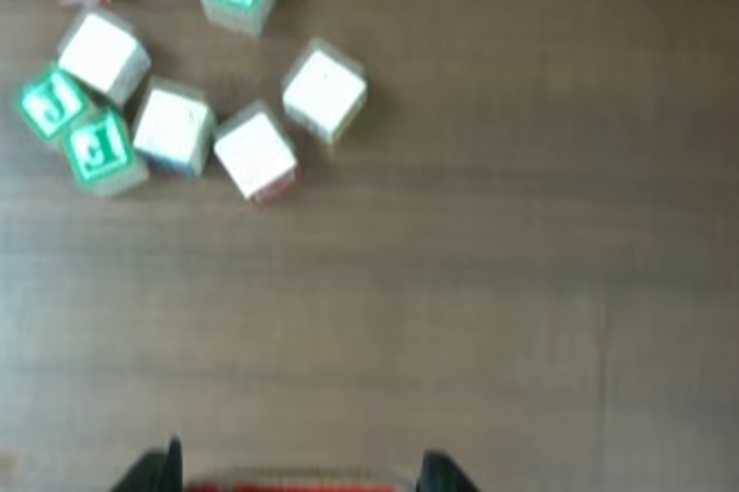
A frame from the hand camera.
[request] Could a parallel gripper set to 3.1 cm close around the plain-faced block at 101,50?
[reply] no
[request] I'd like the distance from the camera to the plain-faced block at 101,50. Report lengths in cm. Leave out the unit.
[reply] 35.6
